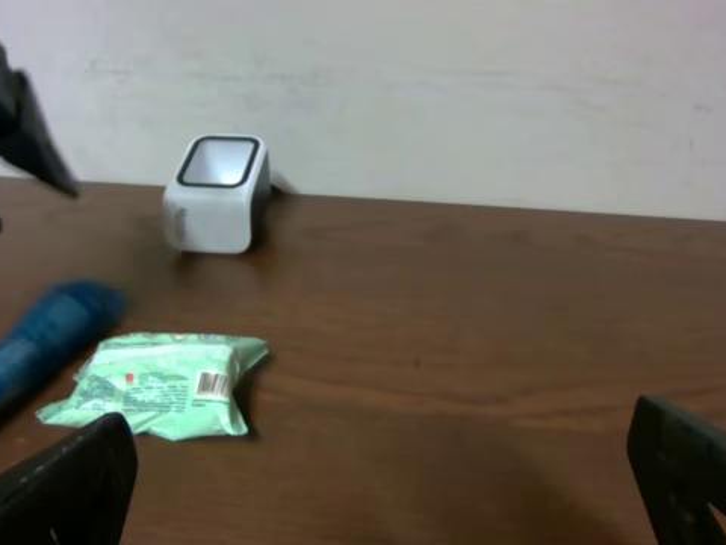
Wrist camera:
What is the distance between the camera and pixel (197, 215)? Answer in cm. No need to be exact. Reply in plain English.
Estimated at 48 centimeters.
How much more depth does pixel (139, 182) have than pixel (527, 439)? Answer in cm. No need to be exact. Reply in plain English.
36 centimeters farther.
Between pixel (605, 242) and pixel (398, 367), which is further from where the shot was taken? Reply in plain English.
Pixel (605, 242) is farther.
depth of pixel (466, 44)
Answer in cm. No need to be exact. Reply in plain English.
53 centimeters.
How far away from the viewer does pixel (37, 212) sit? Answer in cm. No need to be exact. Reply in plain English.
About 58 centimeters from the camera.
